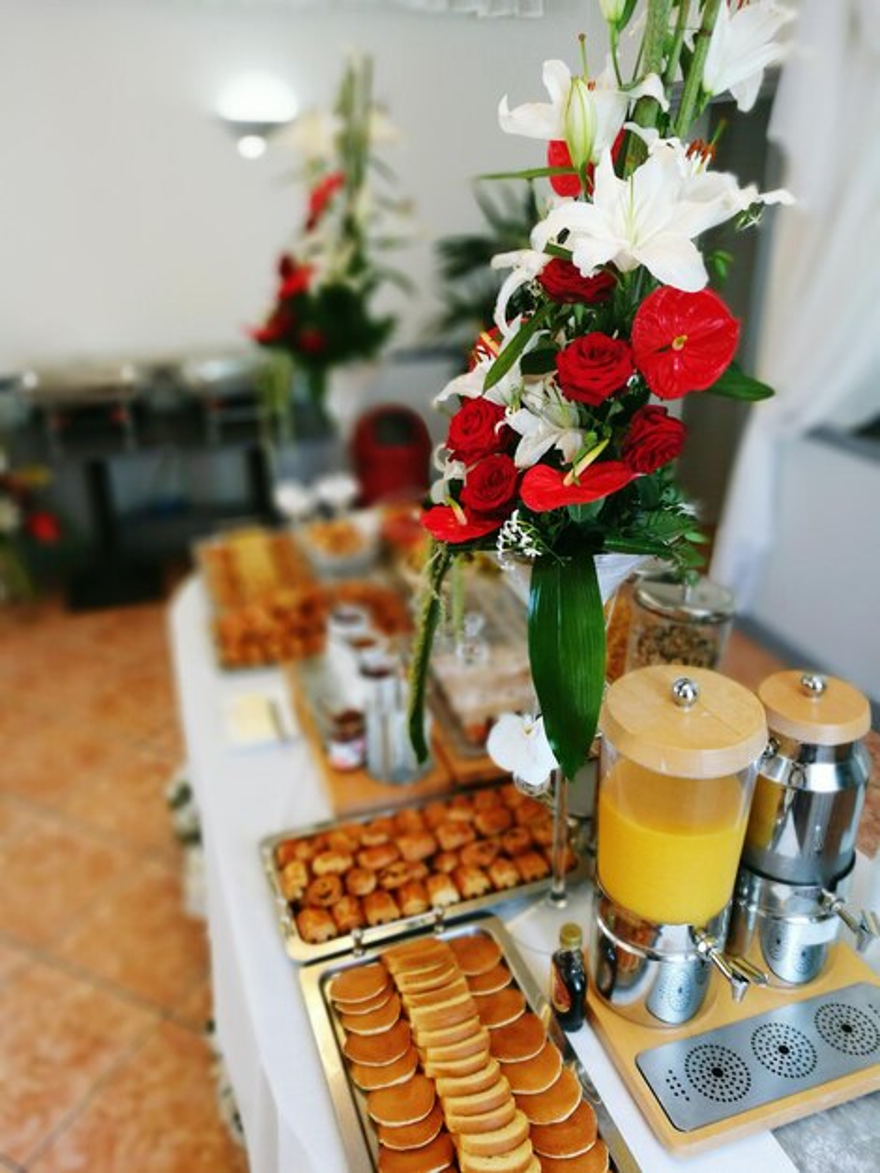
What depth would a depth sensor at the camera report for the tall flower bouquet @ (334, 242)? Measure in feet. Digits only.
9.5
Tell me which of the juice dispenser @ (673, 838) and the stainless steel tray @ (396, 926) is more distant from the lens.
stainless steel tray
Is the serving dish @ (437, 864) or is the dispenser wooden lid @ (684, 722) the farther one from the camera?
serving dish
Is the small condiment bottle @ (570, 979) small enough across to fit a 0.2 feet opening? (Y/N)
Y
Judging from the image, how far is the stainless steel tray @ (396, 926) from the juice dispenser @ (673, 838)? Measure in feet. Digits only.
1.6
Give an estimate of the overall length of the tall flower bouquet @ (334, 242). Measure in feet. Digits only.
2.9
Estimate which is larger: the dispenser wooden lid @ (684, 722) or the juice dispenser @ (673, 838).
juice dispenser
